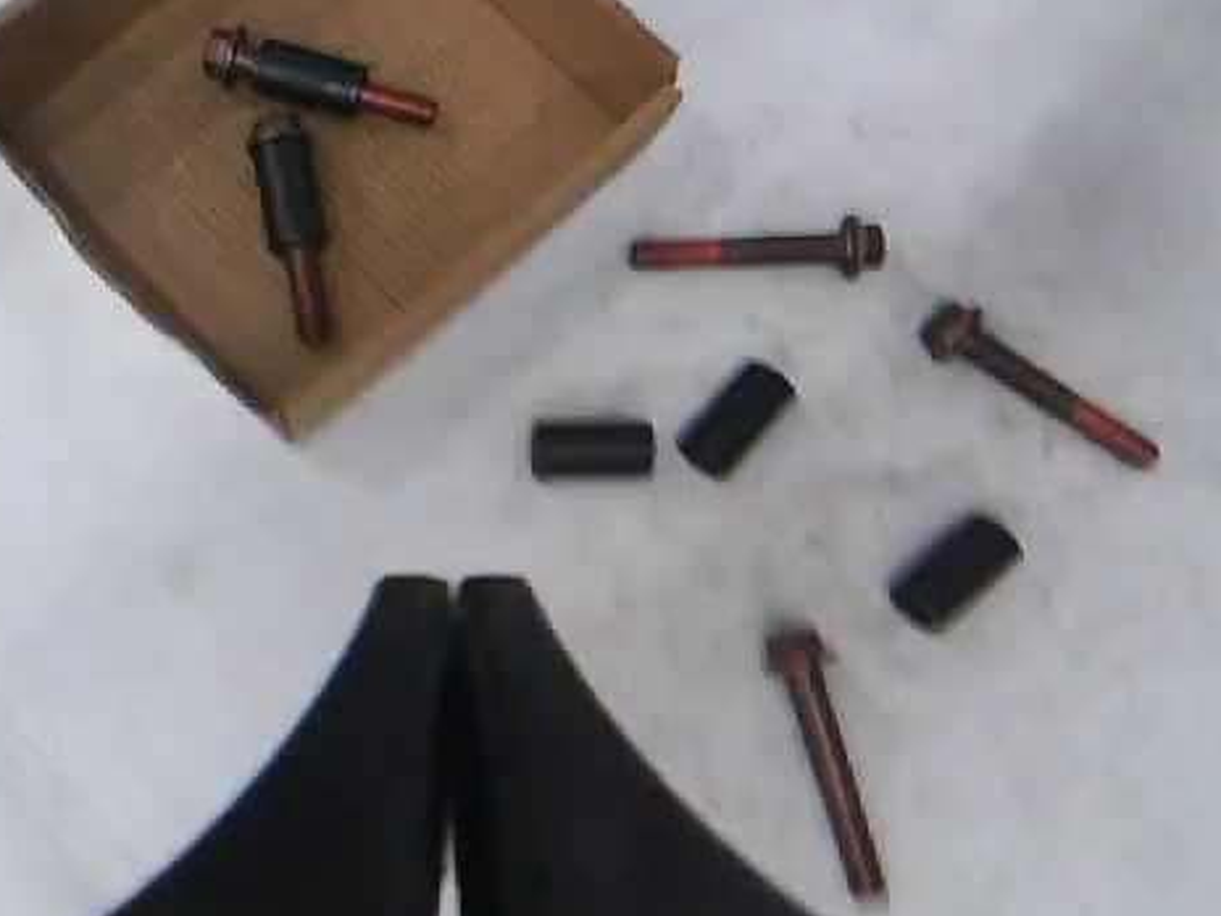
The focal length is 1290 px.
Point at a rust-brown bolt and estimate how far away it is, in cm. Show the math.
Pixel: (856, 248)
Edges: (630, 247), (885, 247)
Size in the image = 885 - 630 = 255 px
Actual size: about 7.2 cm
Distance from the camera = focal length * actual size / size in the image = 1290 * 7.2 / 255 = 36.4 cm
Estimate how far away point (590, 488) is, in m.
0.359
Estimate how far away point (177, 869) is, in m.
0.071
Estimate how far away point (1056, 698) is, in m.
0.346
